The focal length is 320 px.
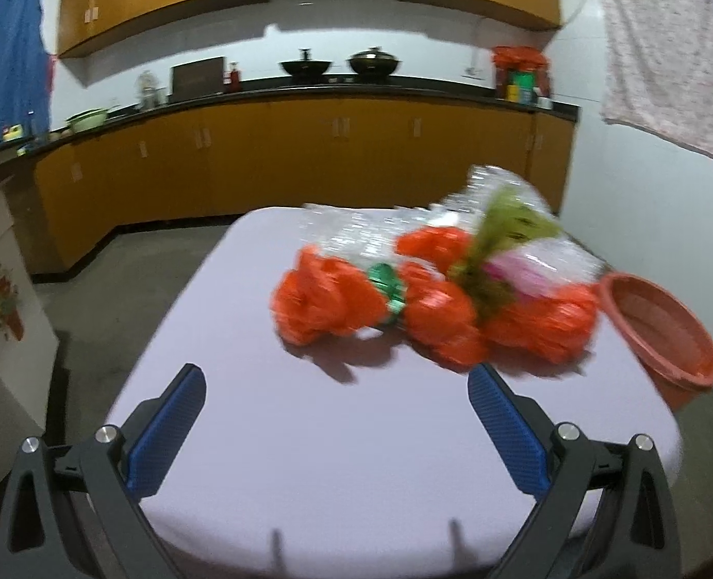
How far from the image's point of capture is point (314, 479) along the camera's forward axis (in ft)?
0.585

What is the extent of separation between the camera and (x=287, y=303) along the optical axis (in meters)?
0.258

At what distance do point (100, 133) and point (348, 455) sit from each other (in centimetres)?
211.2

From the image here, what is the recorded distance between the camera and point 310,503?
16.3 centimetres

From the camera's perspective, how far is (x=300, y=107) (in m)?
1.401

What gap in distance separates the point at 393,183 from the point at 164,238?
1388 millimetres

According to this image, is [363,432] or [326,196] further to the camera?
[326,196]

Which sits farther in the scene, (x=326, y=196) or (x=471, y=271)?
(x=326, y=196)

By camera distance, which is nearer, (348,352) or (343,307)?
(343,307)

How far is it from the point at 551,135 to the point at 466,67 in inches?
30.69

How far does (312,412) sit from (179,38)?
2.470 m

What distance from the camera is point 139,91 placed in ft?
4.619

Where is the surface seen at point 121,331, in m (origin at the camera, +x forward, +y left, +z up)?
(0.990, 0.921, -0.175)

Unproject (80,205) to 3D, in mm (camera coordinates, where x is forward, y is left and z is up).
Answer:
(1227, 1545, 464)

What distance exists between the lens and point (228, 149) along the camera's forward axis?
4.827ft

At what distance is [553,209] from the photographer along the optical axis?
183.2 centimetres

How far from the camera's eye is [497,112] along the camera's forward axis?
146.3 centimetres

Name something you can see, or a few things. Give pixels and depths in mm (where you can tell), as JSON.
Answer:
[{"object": "olive-green bag", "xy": [511, 221], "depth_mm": 228}, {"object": "green wrapper", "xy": [386, 288]}, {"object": "flower decal", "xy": [2, 295]}, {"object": "lilac-covered table", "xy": [341, 458], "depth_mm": 193}, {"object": "dark counter", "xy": [341, 92], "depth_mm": 1377}]
